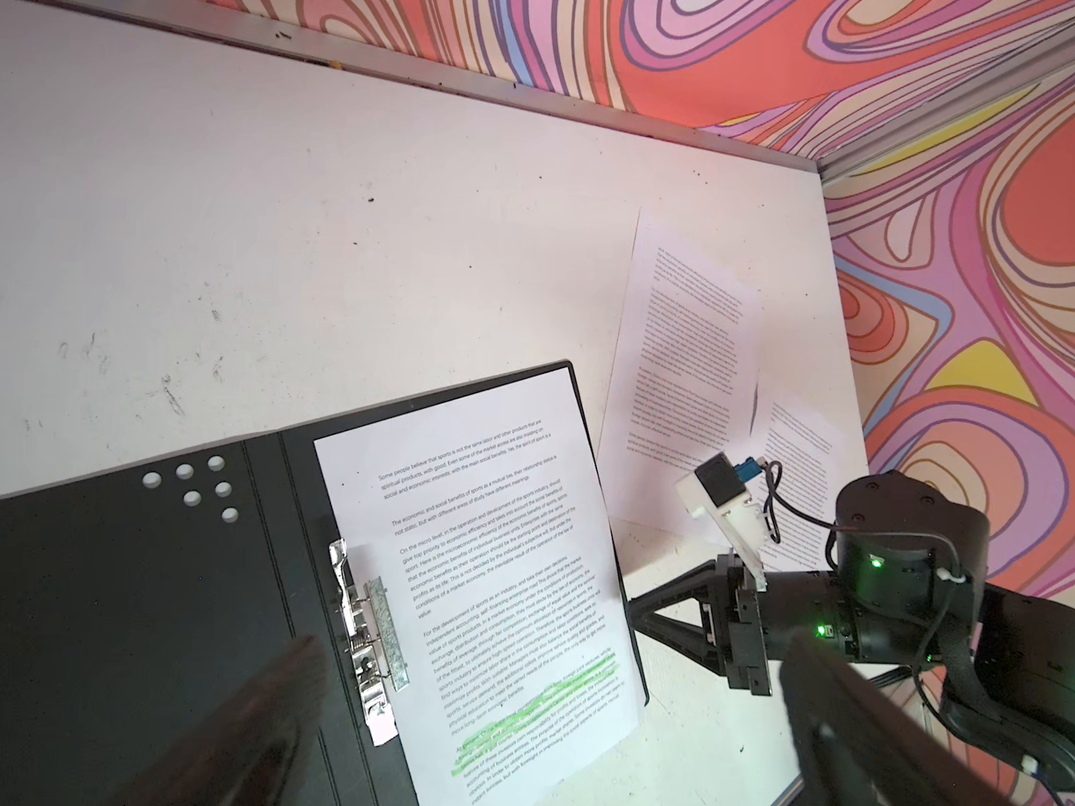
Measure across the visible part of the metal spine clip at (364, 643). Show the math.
Physical span ≈ 12.9 cm
Edge pixels: (342, 539), (386, 741)
Span in pixels = √((386 - 342)² + (741 - 539)²) = 207 px
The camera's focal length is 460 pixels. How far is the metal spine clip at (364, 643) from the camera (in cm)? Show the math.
Depth = focal length · physical span / span in pixels = 460 · 12.9 / 207 = 28.7 cm
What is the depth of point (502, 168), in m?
0.396
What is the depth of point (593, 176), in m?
0.451
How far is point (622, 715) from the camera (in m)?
0.409
